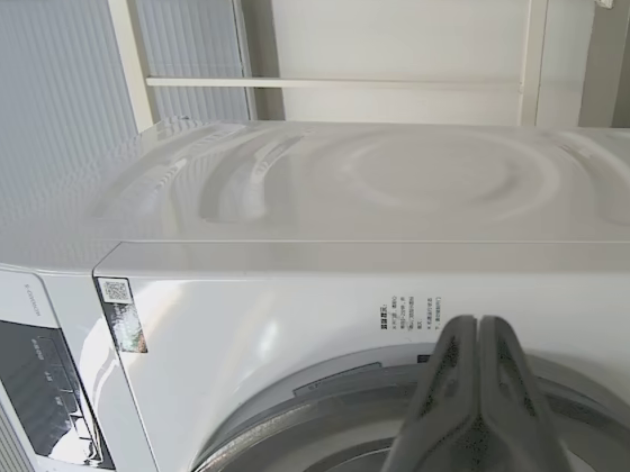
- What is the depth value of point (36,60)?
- 50.1 inches
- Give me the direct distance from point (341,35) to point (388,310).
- 33.2 inches
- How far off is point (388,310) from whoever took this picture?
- 15.8 inches
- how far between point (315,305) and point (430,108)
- 33.0 inches
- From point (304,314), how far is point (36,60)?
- 43.2 inches
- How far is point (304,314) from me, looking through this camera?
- 16.2 inches
